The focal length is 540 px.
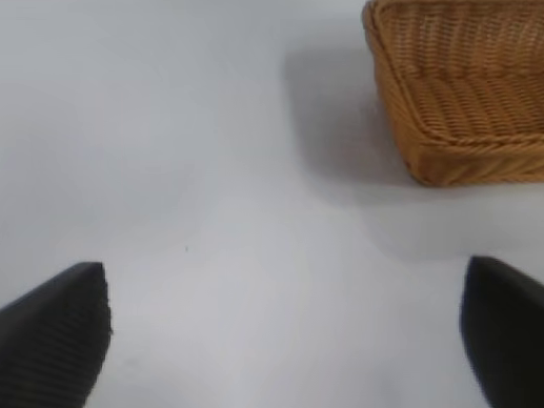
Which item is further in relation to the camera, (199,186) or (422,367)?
(199,186)

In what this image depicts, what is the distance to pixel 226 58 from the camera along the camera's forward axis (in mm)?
538

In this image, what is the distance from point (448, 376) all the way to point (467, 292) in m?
0.272

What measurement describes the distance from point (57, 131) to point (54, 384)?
15.96 inches

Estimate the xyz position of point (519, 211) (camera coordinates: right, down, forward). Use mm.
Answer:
(205, 7, 447)

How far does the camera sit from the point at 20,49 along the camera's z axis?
0.526m

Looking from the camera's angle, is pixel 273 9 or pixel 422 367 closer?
pixel 422 367

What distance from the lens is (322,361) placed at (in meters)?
0.365

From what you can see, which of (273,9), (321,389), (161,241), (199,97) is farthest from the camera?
(273,9)

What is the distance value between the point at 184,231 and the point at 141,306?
0.065m

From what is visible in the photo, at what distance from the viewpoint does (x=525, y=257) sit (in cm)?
42.2

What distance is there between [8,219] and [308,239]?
0.736 ft

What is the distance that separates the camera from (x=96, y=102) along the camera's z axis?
0.491m

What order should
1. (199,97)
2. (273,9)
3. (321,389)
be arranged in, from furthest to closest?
(273,9) > (199,97) > (321,389)

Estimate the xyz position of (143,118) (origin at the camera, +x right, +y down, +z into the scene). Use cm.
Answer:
(-11.3, -7.6, 48.3)

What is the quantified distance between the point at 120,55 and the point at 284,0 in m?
0.194

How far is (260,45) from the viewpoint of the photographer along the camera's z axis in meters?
0.552

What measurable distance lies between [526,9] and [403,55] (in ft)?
0.389

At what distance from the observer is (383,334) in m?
0.378

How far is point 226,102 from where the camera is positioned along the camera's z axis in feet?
1.643

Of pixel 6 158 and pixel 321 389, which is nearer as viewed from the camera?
pixel 321 389

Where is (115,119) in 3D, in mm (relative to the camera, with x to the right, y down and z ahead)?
(-137, -74, 480)

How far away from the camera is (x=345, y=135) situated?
48.6 cm
